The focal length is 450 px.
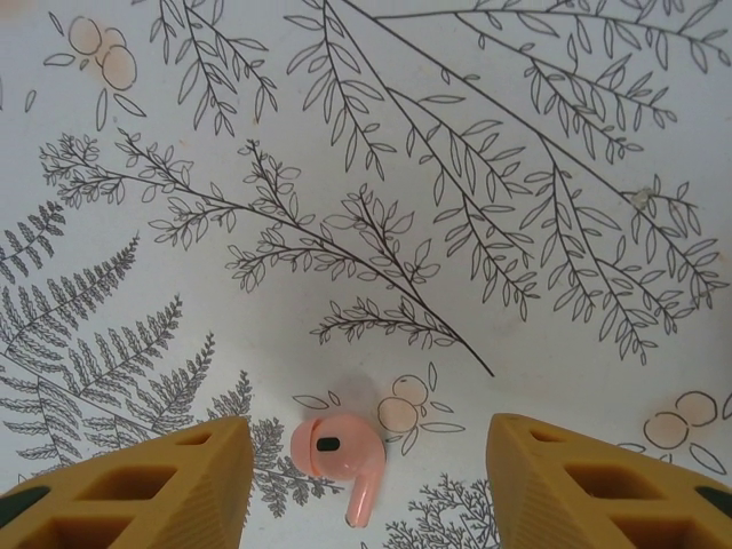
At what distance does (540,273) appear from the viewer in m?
0.10

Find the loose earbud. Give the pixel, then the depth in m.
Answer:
[337, 452], 0.106 m

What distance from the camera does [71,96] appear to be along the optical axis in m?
0.11

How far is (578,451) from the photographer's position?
0.07m

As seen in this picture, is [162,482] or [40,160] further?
[40,160]

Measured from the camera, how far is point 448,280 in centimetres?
10.2

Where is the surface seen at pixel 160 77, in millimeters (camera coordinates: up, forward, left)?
(45, 103, 47)

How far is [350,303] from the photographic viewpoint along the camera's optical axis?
0.352 feet

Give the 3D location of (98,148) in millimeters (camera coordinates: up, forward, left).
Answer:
(31, 109, 65)

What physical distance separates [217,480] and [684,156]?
107 millimetres

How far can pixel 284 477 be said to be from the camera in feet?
0.40

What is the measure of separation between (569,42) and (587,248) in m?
0.04

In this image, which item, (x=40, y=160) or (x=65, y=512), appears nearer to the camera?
(x=65, y=512)

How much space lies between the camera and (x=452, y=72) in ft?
0.30

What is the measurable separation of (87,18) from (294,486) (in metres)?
0.13

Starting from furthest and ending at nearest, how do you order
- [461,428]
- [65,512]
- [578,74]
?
[461,428] > [578,74] > [65,512]

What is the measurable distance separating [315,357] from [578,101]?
81 millimetres

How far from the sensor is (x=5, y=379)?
0.424 feet
